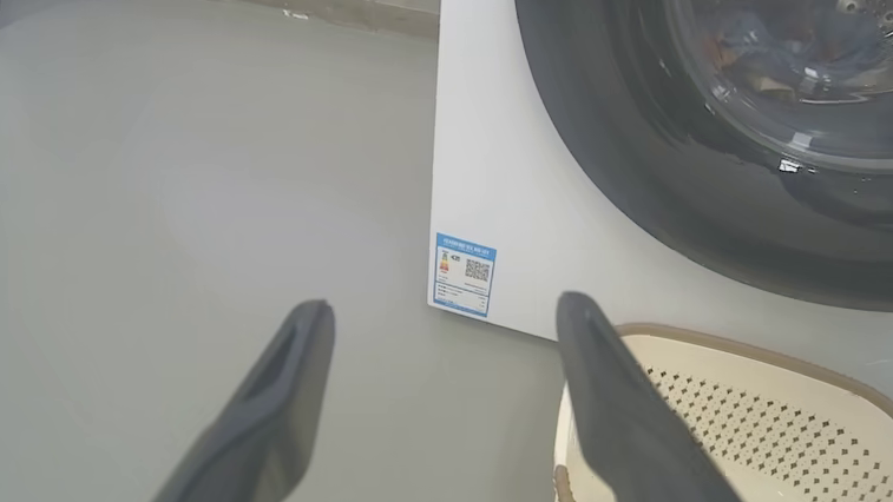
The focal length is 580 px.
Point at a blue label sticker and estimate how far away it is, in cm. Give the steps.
Pixel: (465, 276)
Edges: (433, 271), (492, 280)
Apparent span = √((492 − 433)² + (280 − 271)²) = 60 px
Real span ≈ 6.7 cm
Depth = focal length × real span ÷ apparent span = 580 × 6.7 ÷ 60 = 64.8 cm
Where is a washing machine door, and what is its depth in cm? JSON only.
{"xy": [603, 91], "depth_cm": 41.9}
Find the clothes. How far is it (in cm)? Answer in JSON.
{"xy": [793, 51], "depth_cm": 44.1}
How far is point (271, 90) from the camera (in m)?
1.077
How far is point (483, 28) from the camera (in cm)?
44.4
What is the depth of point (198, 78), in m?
1.102
